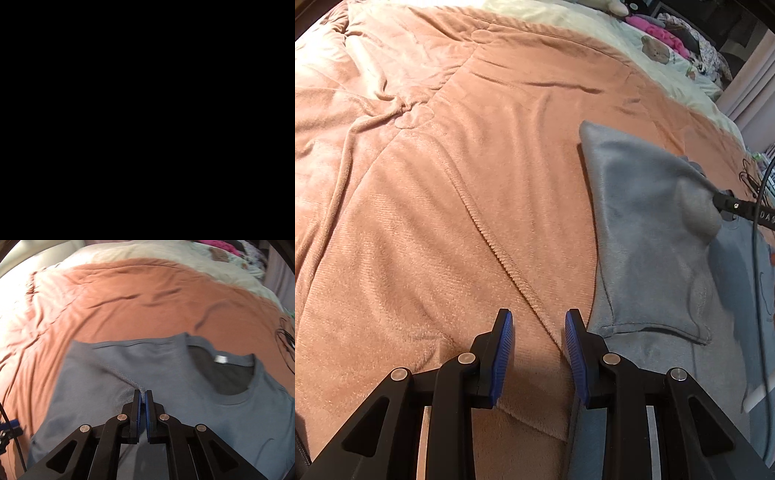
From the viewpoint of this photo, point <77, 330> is 0.271 metres away.
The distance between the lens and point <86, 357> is 0.202 metres.
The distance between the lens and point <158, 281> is 0.350 metres.
